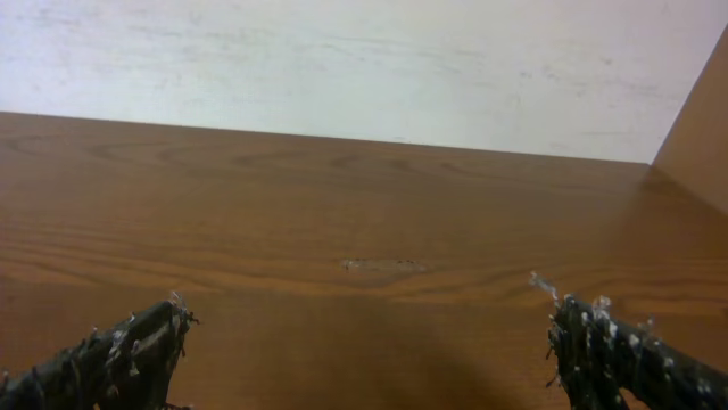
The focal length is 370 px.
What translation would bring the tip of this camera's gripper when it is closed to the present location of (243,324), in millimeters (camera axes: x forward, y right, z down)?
(195, -91, 60)

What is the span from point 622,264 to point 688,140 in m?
0.348

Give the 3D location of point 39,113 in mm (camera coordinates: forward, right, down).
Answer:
(578, -508, -142)

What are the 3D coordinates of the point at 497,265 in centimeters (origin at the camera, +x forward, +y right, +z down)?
(37.7, 14.1, 6.4)

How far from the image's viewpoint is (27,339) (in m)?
0.261

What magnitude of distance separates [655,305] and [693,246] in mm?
156

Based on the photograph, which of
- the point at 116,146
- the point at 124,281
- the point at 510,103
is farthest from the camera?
the point at 510,103

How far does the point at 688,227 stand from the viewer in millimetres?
478

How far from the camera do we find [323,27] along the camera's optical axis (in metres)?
0.525

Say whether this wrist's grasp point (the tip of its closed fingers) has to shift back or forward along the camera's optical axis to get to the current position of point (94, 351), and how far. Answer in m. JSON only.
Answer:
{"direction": "back", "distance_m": 0.025}

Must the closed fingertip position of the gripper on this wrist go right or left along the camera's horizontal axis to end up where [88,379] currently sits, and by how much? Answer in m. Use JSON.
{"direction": "left", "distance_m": 0.047}

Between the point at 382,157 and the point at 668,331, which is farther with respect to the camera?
the point at 382,157

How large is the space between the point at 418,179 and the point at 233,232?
0.259m

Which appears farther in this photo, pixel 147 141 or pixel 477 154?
pixel 477 154

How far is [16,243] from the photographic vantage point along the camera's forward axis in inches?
13.39

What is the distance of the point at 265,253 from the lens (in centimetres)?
36.0

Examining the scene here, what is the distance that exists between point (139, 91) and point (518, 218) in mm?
579

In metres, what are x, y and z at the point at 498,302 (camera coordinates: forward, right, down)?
(0.334, 0.126, 0.090)

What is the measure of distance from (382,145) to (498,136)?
19.7cm

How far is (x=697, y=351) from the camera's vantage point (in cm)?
30.8

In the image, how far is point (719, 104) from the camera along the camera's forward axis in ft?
1.792

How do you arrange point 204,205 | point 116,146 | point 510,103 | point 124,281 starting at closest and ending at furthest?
point 124,281, point 204,205, point 116,146, point 510,103

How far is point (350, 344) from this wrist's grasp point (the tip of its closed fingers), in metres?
0.202

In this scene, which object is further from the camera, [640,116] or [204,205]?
[640,116]

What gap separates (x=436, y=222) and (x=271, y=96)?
0.327 metres

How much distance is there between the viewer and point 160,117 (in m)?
0.586

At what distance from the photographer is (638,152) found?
2.099ft
